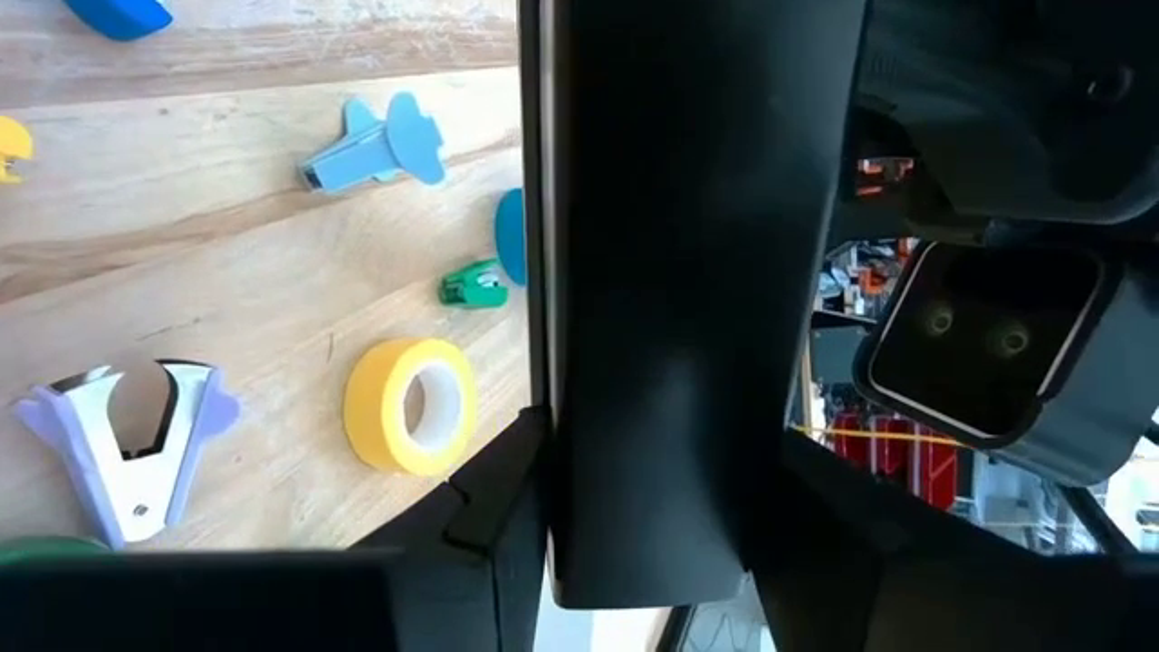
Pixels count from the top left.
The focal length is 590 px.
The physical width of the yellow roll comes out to 2.5 in.
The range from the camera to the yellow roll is 10.3 in.
